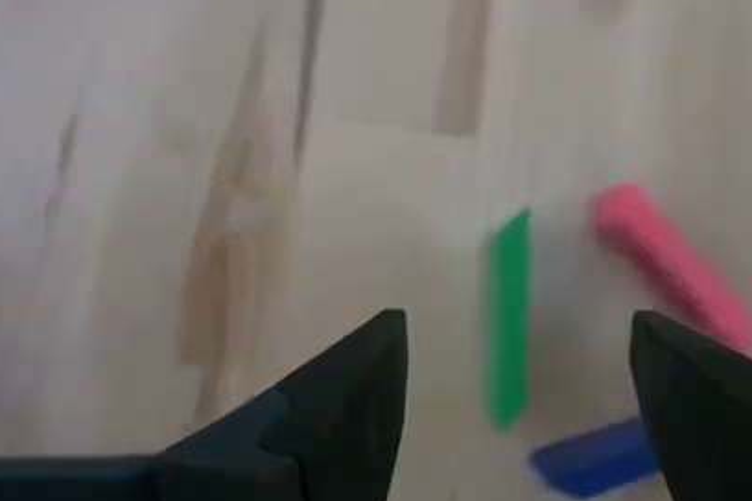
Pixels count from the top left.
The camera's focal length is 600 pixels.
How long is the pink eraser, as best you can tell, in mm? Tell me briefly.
Roughly 50 millimeters at its longest.
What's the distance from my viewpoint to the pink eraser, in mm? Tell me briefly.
Approximately 139 millimeters.
